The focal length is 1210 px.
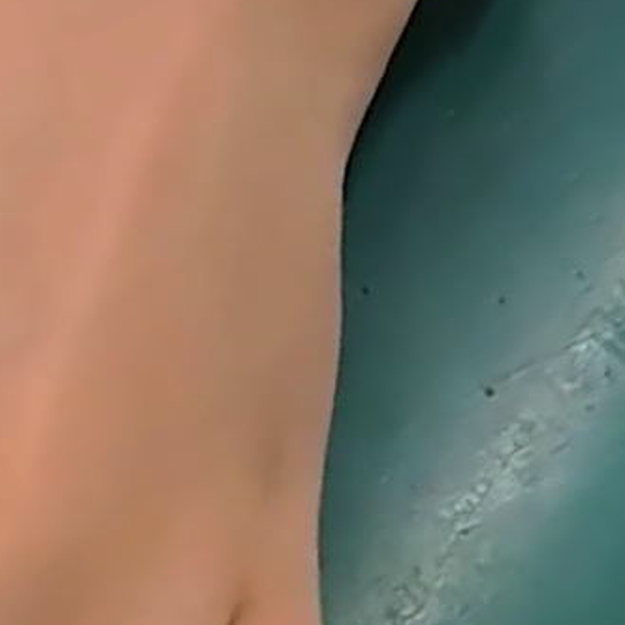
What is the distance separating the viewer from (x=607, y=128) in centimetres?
21.4

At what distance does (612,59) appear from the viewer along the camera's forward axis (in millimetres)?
211

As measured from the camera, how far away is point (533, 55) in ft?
0.73

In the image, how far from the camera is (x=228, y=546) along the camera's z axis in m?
0.12

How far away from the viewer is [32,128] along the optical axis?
11.8cm

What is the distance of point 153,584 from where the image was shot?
0.11 metres

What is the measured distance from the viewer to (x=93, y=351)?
4.43 inches

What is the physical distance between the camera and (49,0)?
12.8 centimetres

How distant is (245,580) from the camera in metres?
0.12
